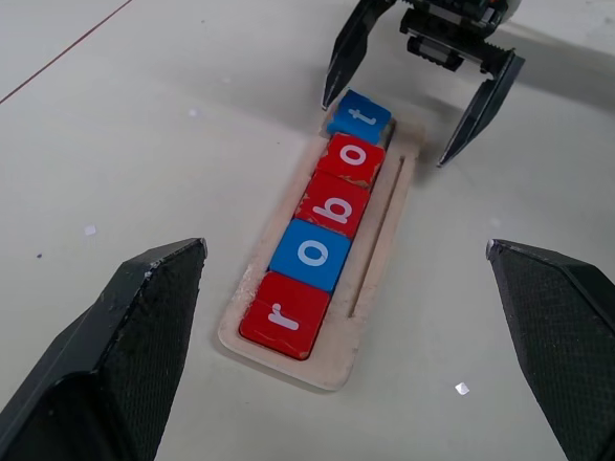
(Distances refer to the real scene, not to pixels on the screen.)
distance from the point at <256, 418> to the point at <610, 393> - 13.3 cm
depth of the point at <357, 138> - 24.1 cm
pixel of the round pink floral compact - Not in this picture
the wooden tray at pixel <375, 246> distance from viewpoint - 20.9 cm
